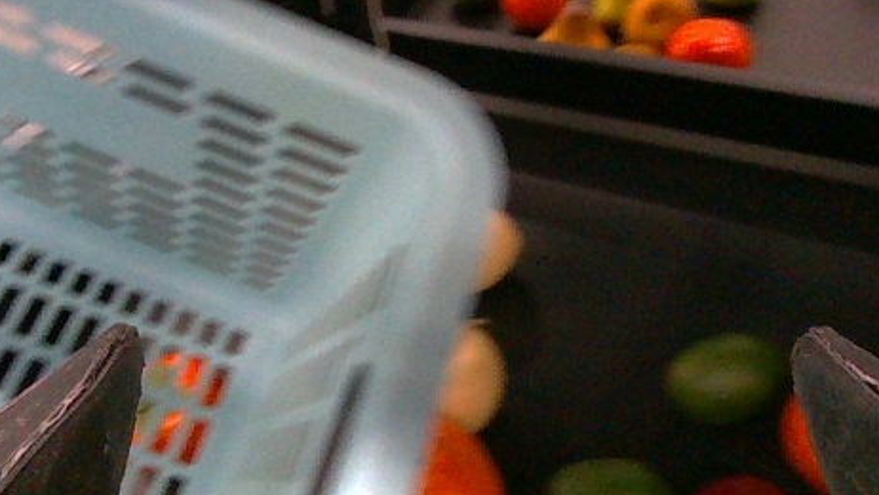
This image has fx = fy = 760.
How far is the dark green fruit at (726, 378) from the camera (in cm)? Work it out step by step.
Real size ~ 6.0 cm
Opposite edges: (726, 334), (726, 423)
Size in the image = 423 - 334 = 89 px
Depth = focal length * real size / size in the image = 760 * 6.0 / 89 = 51.2 cm
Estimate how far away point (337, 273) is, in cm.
32.7
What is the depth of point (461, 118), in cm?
24.4
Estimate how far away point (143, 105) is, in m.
0.284
